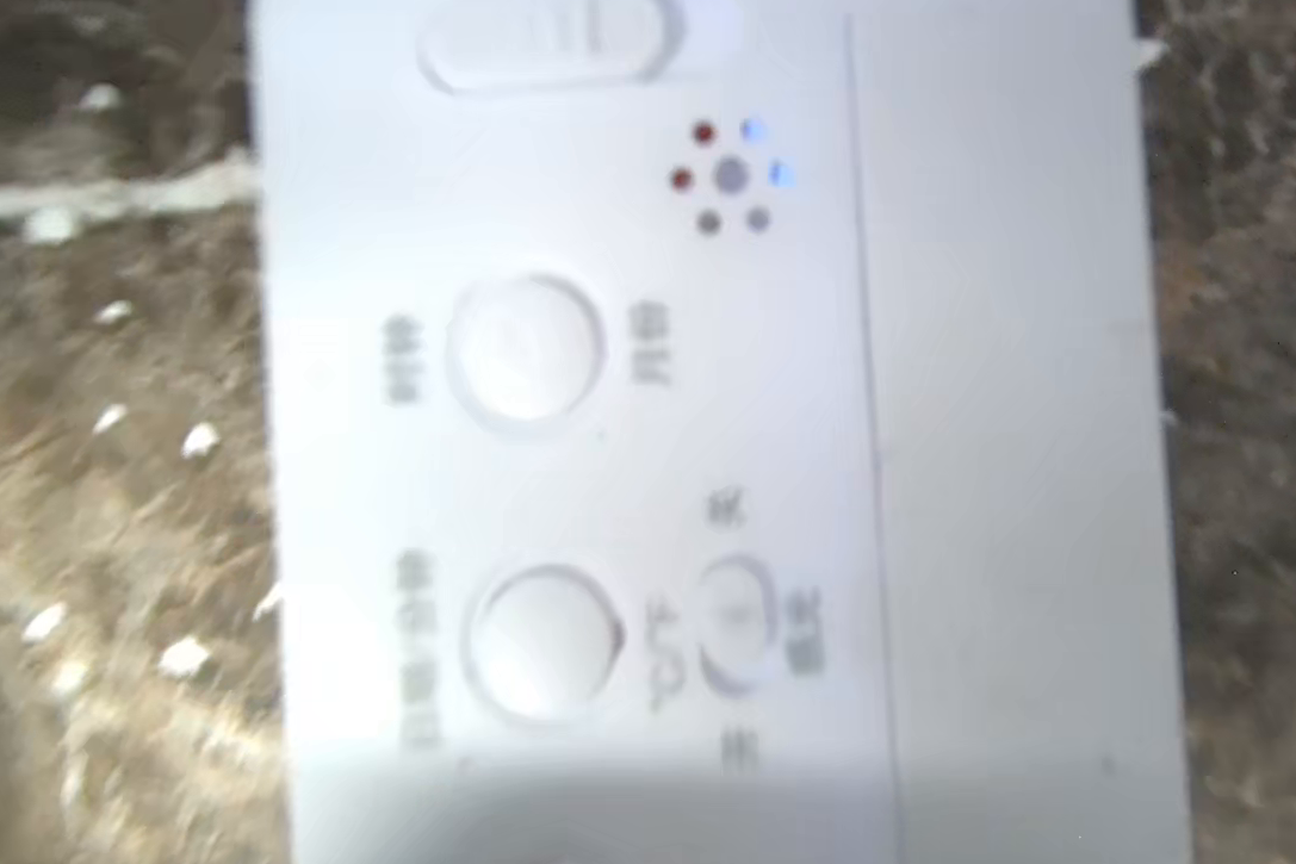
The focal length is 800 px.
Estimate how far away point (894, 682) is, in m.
0.065
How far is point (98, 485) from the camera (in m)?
0.133
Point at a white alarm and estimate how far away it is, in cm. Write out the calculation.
Position in the image: (738, 762)
Opposite edges: (278, 509), (1164, 462)
Size in pixels = √((1164 − 278)² + (509 − 462)²) = 887 px
Physical size ≈ 7.4 cm
Distance from the camera = focal length × physical size ÷ size in pixels = 800 × 7.4 ÷ 887 = 6.7 cm
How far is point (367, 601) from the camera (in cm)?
6.7
